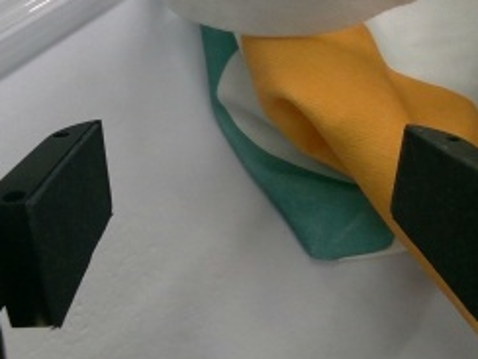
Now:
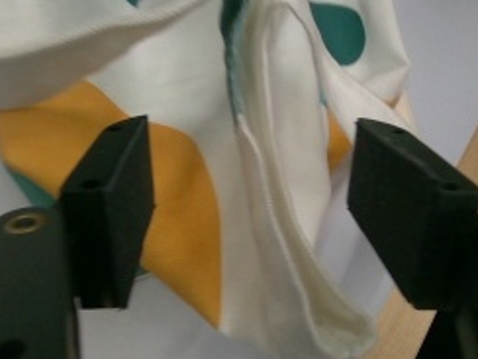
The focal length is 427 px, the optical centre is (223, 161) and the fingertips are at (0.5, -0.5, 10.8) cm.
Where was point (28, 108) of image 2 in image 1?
[309, 38]
